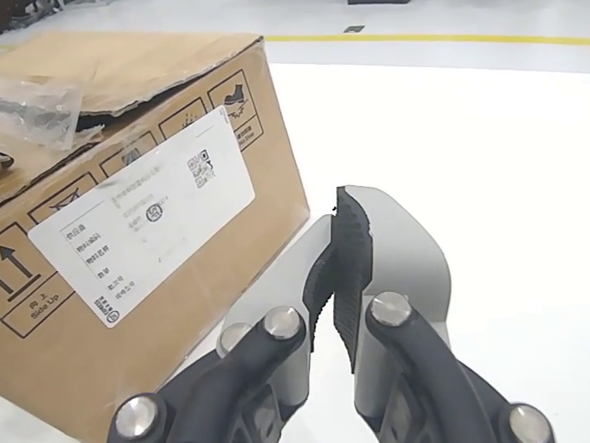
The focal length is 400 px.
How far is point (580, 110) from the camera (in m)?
0.43
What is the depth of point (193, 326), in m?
0.28
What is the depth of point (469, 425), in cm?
6.9
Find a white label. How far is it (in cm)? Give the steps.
Location: (122, 237)
Opposite edges: (68, 281), (235, 138)
Size in pixels = √((235 − 68)² + (281 − 138)²) = 220 px
Physical size ≈ 12.7 cm
Distance = focal length × physical size / size in pixels = 400 × 12.7 / 220 = 23.1 cm
